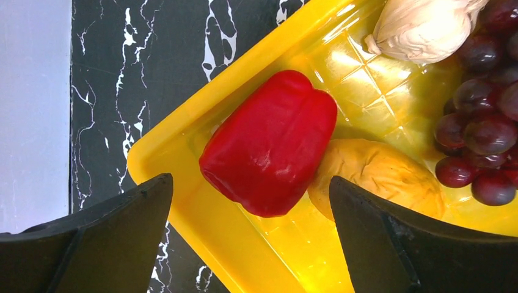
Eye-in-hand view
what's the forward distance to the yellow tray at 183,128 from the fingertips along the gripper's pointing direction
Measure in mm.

It's 28 millimetres.

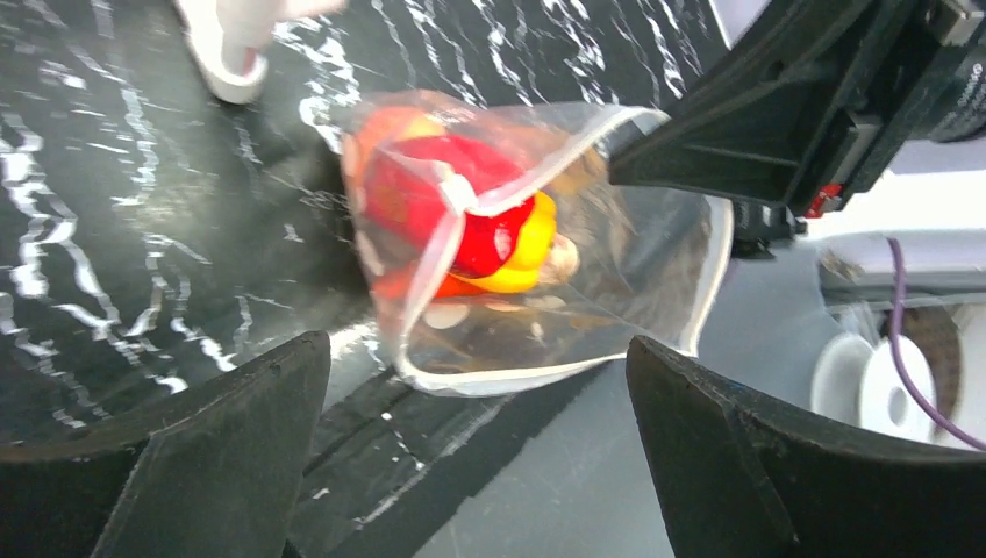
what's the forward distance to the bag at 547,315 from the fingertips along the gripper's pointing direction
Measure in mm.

It's 108 millimetres.

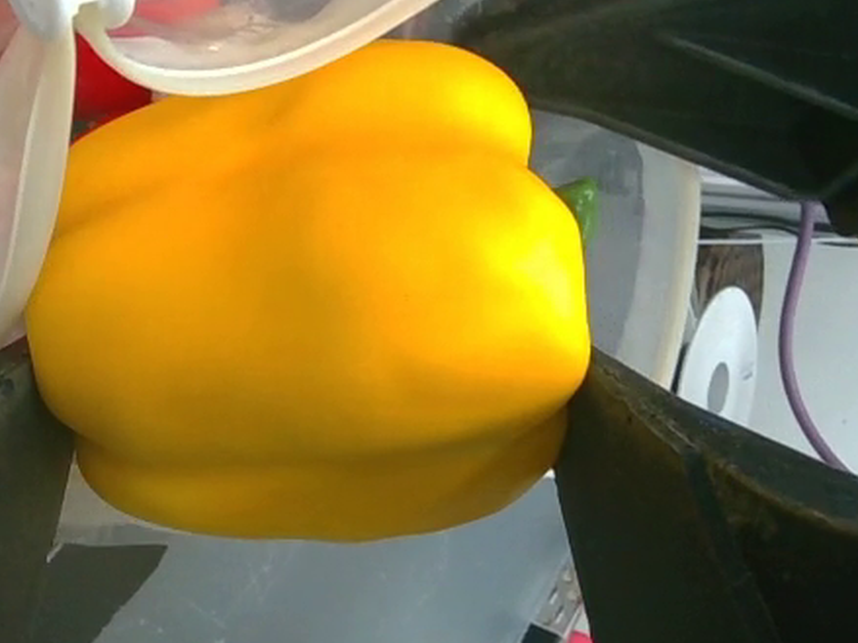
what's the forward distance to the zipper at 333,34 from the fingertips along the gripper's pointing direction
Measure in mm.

It's 17 millimetres.

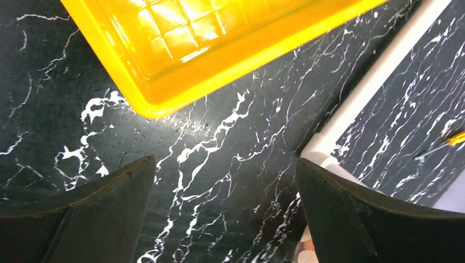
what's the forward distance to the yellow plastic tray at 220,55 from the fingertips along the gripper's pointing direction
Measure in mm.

It's 113 millimetres.

